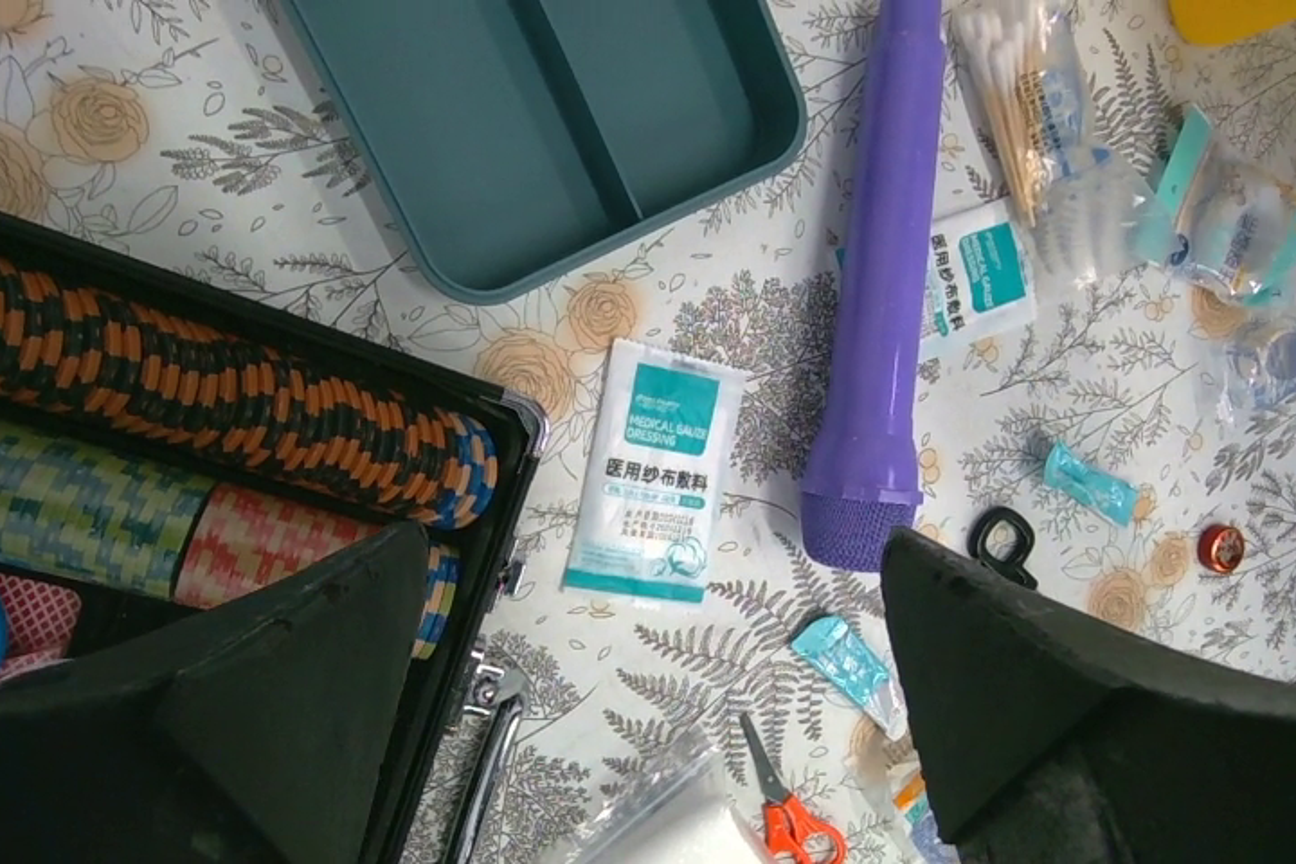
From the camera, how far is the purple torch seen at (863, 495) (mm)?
Looks like 294 mm.

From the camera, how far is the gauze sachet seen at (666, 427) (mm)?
Looks like 312 mm.

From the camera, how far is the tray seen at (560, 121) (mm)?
Looks like 290 mm.

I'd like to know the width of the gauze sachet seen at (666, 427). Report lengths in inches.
About 2.2 in.

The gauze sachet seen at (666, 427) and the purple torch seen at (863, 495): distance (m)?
~0.081 m

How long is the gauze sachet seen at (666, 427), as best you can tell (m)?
About 0.100 m, I think.

